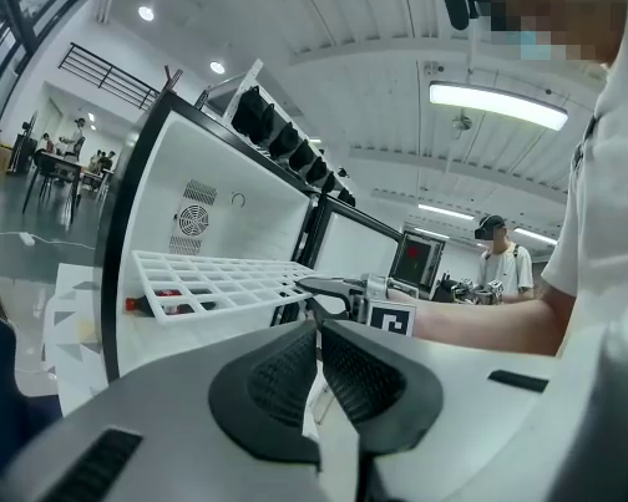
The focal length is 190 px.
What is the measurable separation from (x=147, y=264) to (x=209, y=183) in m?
0.333

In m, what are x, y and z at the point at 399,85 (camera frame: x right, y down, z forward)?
(0.911, -1.755, 1.454)

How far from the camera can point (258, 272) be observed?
0.301 meters

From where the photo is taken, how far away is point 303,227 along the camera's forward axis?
1.642 feet

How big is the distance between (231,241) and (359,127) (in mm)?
2900

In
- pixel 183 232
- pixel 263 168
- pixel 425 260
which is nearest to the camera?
pixel 263 168

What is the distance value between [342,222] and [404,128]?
8.597ft

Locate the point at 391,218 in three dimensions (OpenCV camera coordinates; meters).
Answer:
(1.862, -0.758, 4.234)

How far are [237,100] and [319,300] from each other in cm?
106.9

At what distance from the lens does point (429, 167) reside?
262.5 centimetres

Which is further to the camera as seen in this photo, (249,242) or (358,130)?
(358,130)

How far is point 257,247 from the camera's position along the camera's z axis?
552mm

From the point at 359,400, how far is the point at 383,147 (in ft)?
11.780

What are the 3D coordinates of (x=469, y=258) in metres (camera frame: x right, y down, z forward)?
(3.894, 0.265, 3.936)

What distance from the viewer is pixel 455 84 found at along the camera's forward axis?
91.4 centimetres

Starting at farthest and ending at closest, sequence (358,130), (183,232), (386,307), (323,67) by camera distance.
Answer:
(358,130)
(323,67)
(183,232)
(386,307)

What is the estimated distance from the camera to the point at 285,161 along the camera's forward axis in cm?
135.0

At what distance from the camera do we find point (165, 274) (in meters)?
0.182

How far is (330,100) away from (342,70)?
574mm

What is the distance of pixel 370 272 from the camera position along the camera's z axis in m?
0.633

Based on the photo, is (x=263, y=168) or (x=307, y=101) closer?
(x=263, y=168)

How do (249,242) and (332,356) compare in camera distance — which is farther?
(249,242)

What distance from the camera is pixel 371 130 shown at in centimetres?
249.1
